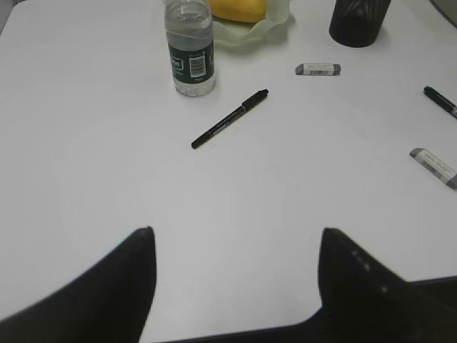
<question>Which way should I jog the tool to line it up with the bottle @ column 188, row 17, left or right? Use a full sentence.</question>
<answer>With the gripper as reference, the bottle sits to the left.</answer>
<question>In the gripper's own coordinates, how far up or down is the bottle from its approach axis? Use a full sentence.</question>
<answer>In the end effector frame, the vertical misalignment between the approach axis and the bottle is 82mm up.</answer>
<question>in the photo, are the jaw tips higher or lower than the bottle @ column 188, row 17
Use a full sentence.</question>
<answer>In the photo, the jaw tips appear lower than the bottle @ column 188, row 17.</answer>
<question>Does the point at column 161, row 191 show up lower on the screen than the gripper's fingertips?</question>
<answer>No.</answer>
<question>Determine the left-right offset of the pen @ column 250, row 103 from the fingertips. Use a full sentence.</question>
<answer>Compared with the fingertips, the pen @ column 250, row 103 sits off to the side by 24mm to the right.</answer>
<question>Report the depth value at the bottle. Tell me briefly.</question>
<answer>The bottle lies at roughly 416mm from the camera.</answer>
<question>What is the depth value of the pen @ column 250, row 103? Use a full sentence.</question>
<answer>From the lens, the pen @ column 250, row 103 is about 479mm away.</answer>
